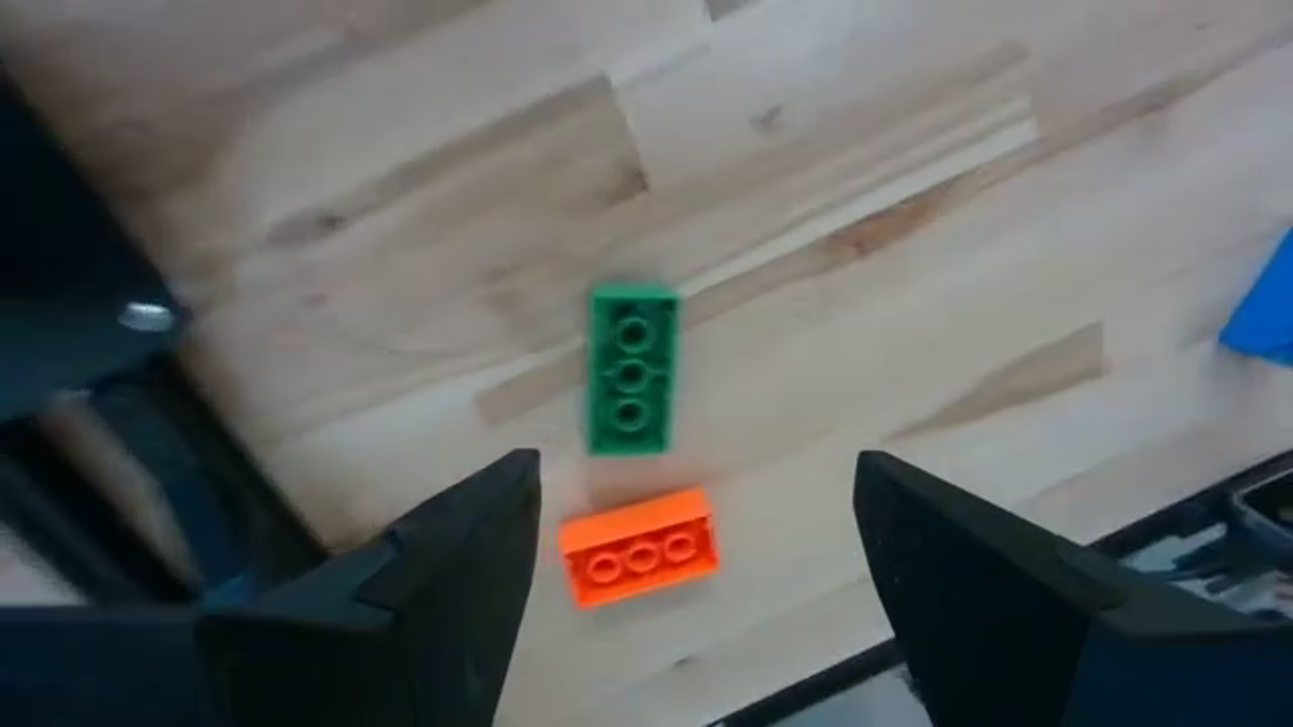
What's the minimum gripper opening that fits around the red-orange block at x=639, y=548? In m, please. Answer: about 0.038 m
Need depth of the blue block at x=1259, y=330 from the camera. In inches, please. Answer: about 11.8 in
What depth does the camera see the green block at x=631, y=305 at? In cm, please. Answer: about 23.8 cm
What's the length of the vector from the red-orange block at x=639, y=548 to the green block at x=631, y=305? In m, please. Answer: about 0.110 m
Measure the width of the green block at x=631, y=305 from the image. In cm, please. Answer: about 3.2 cm
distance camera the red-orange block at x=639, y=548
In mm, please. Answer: about 284 mm
